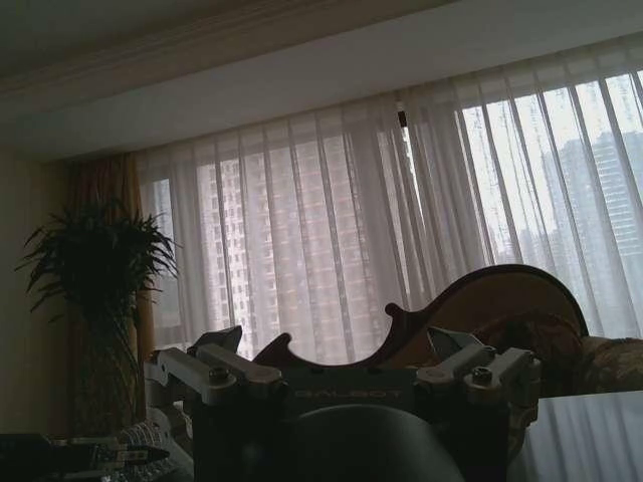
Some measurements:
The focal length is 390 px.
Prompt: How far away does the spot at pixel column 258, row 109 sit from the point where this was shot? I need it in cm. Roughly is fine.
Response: It's 242 centimetres away.

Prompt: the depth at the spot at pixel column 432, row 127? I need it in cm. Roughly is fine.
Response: Estimated at 252 centimetres.

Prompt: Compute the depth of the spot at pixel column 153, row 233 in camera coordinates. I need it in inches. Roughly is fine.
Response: Looks like 85 inches.

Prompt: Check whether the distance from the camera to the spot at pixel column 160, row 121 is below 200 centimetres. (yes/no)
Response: No.

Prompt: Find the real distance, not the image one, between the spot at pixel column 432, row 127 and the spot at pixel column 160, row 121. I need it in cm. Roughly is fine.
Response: ~169 centimetres

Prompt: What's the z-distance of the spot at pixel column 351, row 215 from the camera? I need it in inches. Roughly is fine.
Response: The depth is 99 inches.

